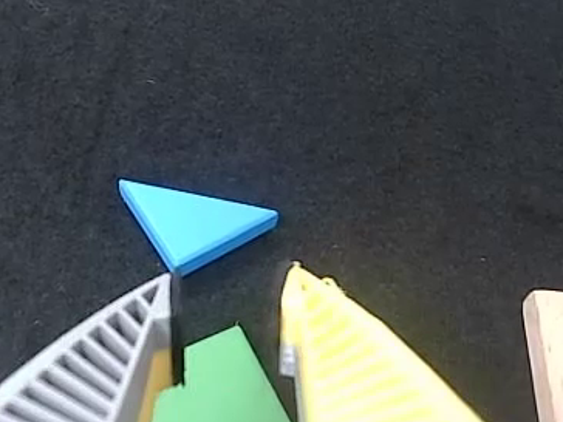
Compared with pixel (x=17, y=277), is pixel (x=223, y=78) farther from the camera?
yep
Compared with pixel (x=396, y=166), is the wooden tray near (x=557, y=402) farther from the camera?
nope
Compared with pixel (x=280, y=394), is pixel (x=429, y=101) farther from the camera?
yep
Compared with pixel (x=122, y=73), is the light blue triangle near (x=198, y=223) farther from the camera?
nope
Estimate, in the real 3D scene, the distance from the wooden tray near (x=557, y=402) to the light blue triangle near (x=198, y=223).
~87 millimetres
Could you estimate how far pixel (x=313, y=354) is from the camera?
~108 millimetres
